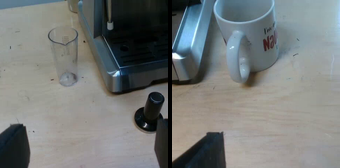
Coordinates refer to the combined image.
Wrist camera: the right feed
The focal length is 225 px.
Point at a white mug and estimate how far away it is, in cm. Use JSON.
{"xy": [251, 35], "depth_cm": 29.9}
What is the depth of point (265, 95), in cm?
33.6
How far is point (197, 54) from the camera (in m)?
0.343
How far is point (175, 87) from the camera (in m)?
0.351
